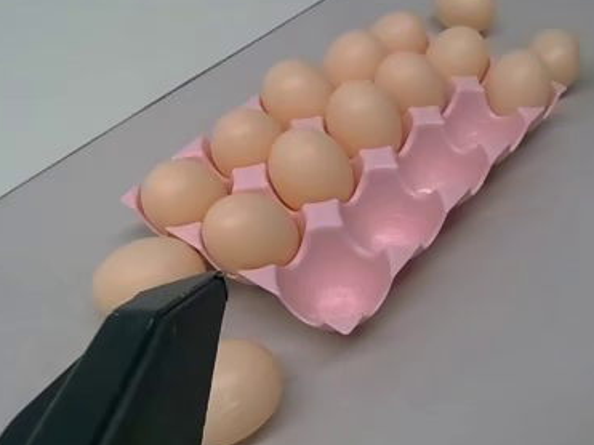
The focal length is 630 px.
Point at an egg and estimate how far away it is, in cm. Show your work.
Location: (148, 263)
Edges: (93, 288), (189, 248)
Size in the image = √((189 − 93)² + (288 − 248)²) = 104 px
True size ≈ 4.3 cm
Depth = focal length × true size ÷ size in the image = 630 × 4.3 ÷ 104 = 26.0 cm
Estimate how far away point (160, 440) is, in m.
0.07
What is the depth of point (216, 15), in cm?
47.6
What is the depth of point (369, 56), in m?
0.36
